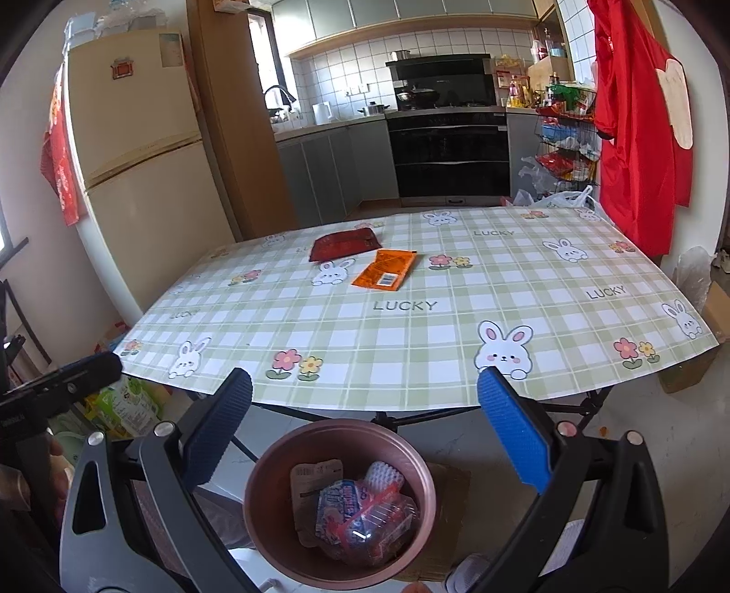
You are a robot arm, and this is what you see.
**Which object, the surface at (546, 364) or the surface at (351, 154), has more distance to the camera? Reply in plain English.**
Looking at the surface at (546, 364) and the surface at (351, 154), the one further back is the surface at (351, 154).

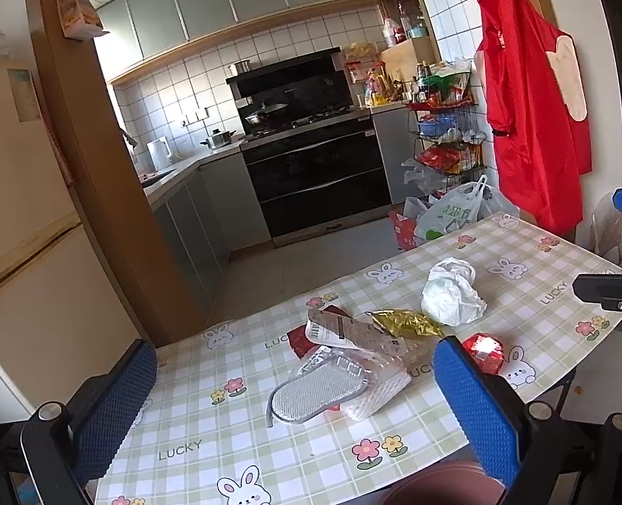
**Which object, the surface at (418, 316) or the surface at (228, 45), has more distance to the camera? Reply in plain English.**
Looking at the surface at (418, 316) and the surface at (228, 45), the one further back is the surface at (228, 45).

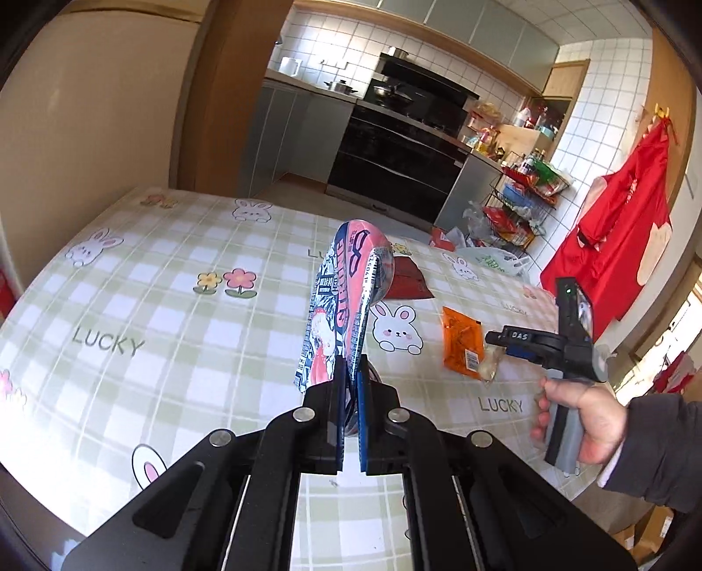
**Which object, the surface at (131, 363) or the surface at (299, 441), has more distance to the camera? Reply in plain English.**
Looking at the surface at (131, 363) and the surface at (299, 441), the one further back is the surface at (131, 363).

